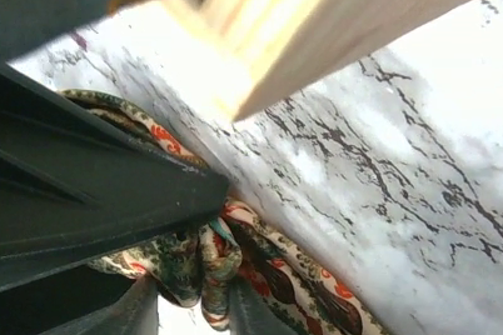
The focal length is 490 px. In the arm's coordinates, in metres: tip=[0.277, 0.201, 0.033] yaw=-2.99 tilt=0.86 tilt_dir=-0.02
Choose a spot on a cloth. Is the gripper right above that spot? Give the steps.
Cloth: at (193, 265)
Going straight down, the gripper lands at: (243, 253)
Error right in the image ≈ -0.001 m
Error up in the image ≈ 0.007 m, after correcting for the viewing angle (in raw pixels, the point is below the landing spot)
Image right, in the arm's axes = (cos(yaw), sin(yaw)) = (cos(-2.99), sin(-2.99)) = (-0.989, -0.151)
Image up, in the arm's axes = (-sin(yaw), cos(yaw)) = (0.151, -0.989)
Move = error right × image right + error up × image up = -0.001 × (-0.989, -0.151) + 0.007 × (0.151, -0.989) = (0.002, -0.007) m
Goal = tip + move = (0.277, 0.201) + (0.002, -0.007) = (0.279, 0.194) m
Distance to move = √(0.002² + (-0.007)²) = 0.007 m
Lined up (within 0.02 m)? 0.007 < 0.02, so yes
